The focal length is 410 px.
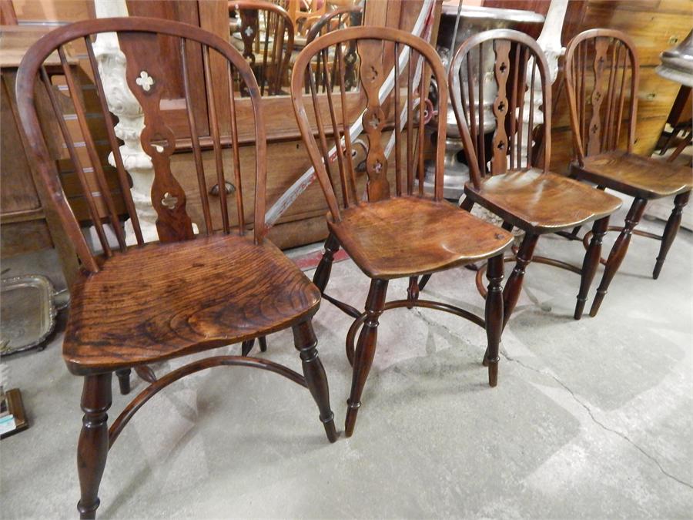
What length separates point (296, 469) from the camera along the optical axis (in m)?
1.14

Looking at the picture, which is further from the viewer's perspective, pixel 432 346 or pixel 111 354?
pixel 432 346

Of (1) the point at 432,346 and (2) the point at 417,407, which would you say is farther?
(1) the point at 432,346

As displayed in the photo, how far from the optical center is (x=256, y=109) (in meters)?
1.04

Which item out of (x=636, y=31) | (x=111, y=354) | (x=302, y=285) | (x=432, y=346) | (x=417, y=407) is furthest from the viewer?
(x=636, y=31)

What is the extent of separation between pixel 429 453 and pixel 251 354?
701 millimetres

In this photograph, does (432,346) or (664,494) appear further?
(432,346)

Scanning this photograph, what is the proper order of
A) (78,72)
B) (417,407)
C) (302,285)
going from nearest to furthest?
1. (302,285)
2. (78,72)
3. (417,407)

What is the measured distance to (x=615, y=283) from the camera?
205 centimetres

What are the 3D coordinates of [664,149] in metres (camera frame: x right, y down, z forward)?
(2.55, -0.89, 3.32)

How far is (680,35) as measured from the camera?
8.84 feet

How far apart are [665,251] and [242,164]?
1.99 m

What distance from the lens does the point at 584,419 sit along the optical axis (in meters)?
1.34

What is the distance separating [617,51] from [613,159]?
464 millimetres

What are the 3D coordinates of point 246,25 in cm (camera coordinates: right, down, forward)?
(-38, -89, 157)

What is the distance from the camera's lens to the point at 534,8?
2.18 m

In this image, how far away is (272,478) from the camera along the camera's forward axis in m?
1.12

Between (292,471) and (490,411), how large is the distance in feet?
2.16

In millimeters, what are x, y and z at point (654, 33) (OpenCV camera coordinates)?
(1897, -1393, 2547)

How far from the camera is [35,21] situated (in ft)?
5.88

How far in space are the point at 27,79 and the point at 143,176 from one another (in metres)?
0.55

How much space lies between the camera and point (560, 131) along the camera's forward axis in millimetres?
2568

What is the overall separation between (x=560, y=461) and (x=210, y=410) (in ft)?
3.49
